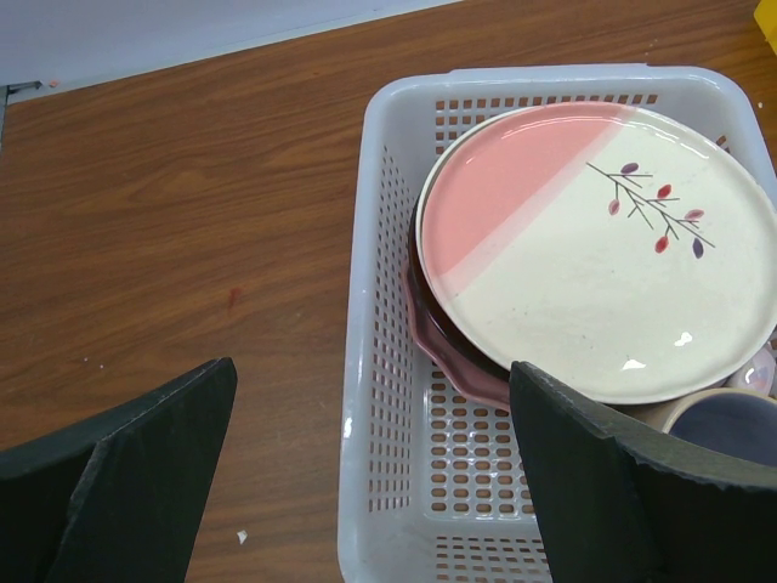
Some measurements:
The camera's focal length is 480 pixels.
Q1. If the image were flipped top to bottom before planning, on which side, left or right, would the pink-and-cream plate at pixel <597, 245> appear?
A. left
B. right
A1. B

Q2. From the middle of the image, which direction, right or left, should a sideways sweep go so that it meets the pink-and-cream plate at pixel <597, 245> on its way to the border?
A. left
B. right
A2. B

